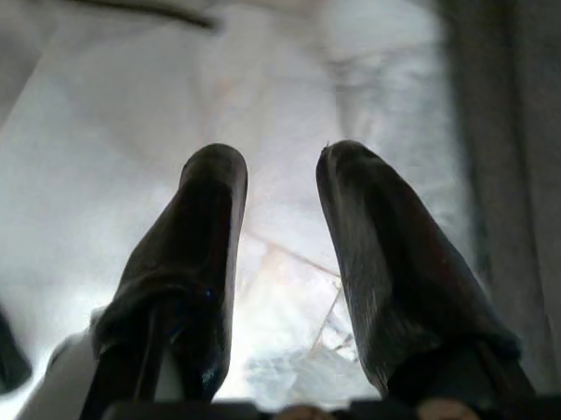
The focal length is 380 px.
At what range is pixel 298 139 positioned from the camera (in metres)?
0.733

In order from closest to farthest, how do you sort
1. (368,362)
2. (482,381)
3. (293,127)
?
(482,381)
(368,362)
(293,127)

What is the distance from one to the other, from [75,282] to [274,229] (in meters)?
0.352

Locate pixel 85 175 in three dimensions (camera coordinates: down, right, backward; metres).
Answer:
(-0.059, -0.331, -0.625)

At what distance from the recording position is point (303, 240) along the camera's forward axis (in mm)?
722

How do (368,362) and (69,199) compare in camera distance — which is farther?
(69,199)

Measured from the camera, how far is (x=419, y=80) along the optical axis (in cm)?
84.2

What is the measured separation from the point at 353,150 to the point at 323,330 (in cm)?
68.4

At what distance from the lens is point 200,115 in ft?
2.212

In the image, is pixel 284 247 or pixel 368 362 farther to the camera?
pixel 284 247

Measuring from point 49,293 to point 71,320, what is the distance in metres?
0.056

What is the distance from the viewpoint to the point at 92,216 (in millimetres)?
619

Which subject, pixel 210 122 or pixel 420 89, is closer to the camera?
pixel 210 122

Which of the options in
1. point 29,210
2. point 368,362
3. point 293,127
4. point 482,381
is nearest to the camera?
point 482,381

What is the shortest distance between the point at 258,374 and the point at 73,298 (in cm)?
35.2

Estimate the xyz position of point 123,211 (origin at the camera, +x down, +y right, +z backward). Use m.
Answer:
(0.002, -0.268, -0.631)

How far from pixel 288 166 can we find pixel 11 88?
0.486 meters

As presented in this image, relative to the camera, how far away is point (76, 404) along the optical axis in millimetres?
67

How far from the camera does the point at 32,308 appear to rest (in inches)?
23.59

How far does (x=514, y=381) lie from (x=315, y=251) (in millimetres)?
675

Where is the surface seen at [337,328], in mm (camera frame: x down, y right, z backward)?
(234, 112, -739)

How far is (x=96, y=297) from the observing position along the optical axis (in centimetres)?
62.1

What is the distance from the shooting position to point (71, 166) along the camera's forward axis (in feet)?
2.044
